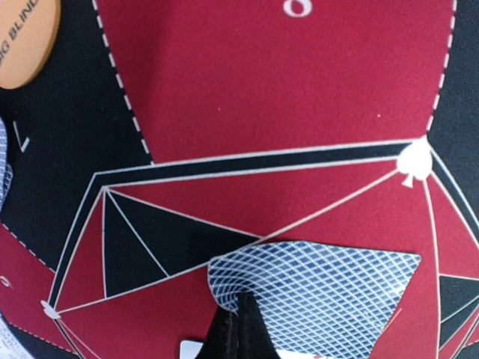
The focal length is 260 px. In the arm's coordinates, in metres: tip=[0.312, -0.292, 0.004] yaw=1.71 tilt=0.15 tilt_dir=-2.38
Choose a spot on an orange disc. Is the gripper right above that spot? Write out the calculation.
Orange disc: pixel (40, 20)
Where the gripper would land: (238, 304)
Gap right in the picture ~ -0.073 m
Gap up in the picture ~ 0.114 m
Picture right, in the arm's axes = (cos(yaw), sin(yaw)) = (cos(1.71), sin(1.71)) = (-0.139, 0.990)
Picture up, in the arm's axes = (-sin(yaw), cos(yaw)) = (-0.990, -0.139)
Move = gap right * picture right + gap up * picture up = -0.073 * (-0.139, 0.990) + 0.114 * (-0.990, -0.139) = (-0.103, -0.088) m
Target = tip + move = (0.312, -0.292) + (-0.103, -0.088) = (0.209, -0.380) m
Distance to move = sqrt((-0.103)**2 + (-0.088)**2) = 0.135 m
Lined up (within 0.02 m)? 0.135 >= 0.02, so no
